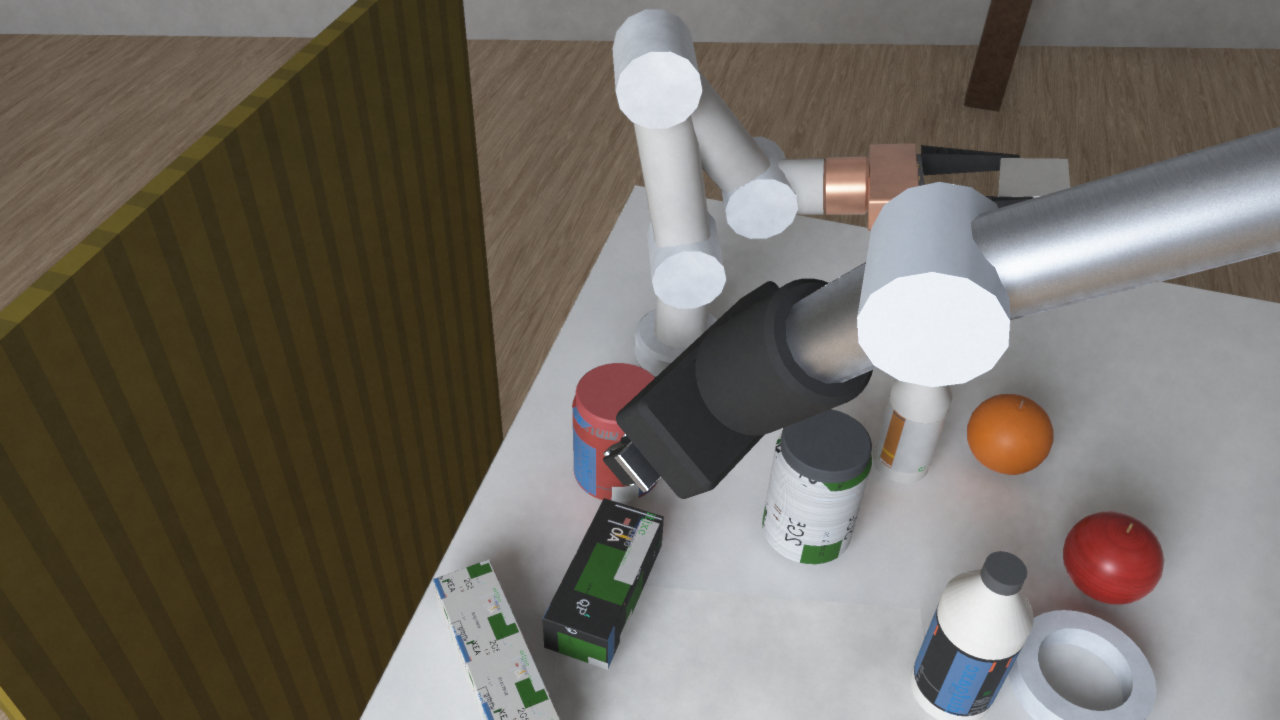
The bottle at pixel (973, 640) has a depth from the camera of 76.2 centimeters.
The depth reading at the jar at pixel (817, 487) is 87.4 centimeters.
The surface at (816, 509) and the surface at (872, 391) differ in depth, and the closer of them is the surface at (816, 509).
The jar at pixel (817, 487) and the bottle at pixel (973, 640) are 17.8 centimeters apart.
